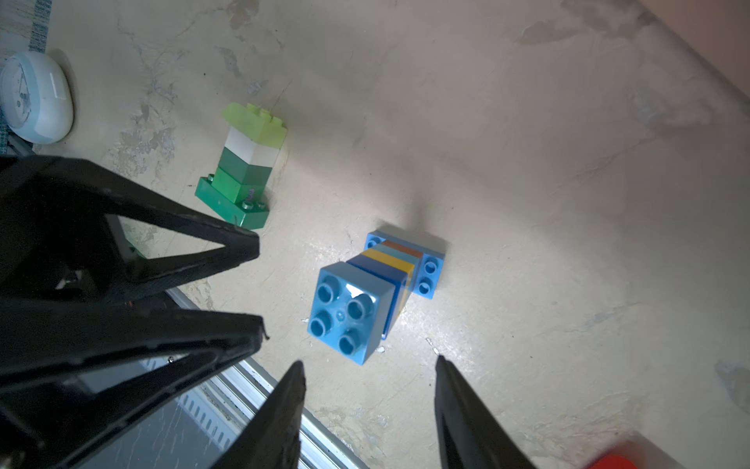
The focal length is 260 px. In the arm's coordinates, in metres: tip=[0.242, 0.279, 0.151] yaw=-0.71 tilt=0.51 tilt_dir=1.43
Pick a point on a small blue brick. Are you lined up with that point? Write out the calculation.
Small blue brick: at (431, 267)
Going straight down, the gripper lands at: (415, 295)
Error right in the picture ~ 0.012 m
Error up in the picture ~ 0.022 m
Picture right, in the arm's axes = (cos(yaw), sin(yaw)) = (cos(-0.71), sin(-0.71)) = (0.758, -0.652)
Picture up, in the arm's axes = (-sin(yaw), cos(yaw)) = (0.652, 0.758)
Move = error right * picture right + error up * picture up = 0.012 * (0.758, -0.652) + 0.022 * (0.652, 0.758) = (0.023, 0.009) m
Target = tip + move = (0.242, 0.279) + (0.023, 0.009) = (0.265, 0.288) m
Distance to move = sqrt(0.023**2 + 0.009**2) = 0.025 m
Lined up (within 0.02 m)? 0.025 >= 0.02, so no
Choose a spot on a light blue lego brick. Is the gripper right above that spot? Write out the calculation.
Light blue lego brick: at (355, 297)
Going straight down, the gripper lands at: (415, 295)
Error right in the picture ~ -0.012 m
Error up in the picture ~ 0.025 m
Picture right, in the arm's axes = (cos(yaw), sin(yaw)) = (cos(-0.71), sin(-0.71)) = (0.758, -0.652)
Picture up, in the arm's axes = (-sin(yaw), cos(yaw)) = (0.652, 0.758)
Move = error right * picture right + error up * picture up = -0.012 * (0.758, -0.652) + 0.025 * (0.652, 0.758) = (0.007, 0.027) m
Target = tip + move = (0.242, 0.279) + (0.007, 0.027) = (0.249, 0.306) m
Distance to move = sqrt(0.007**2 + 0.027**2) = 0.028 m
Lined up (within 0.02 m)? 0.028 >= 0.02, so no
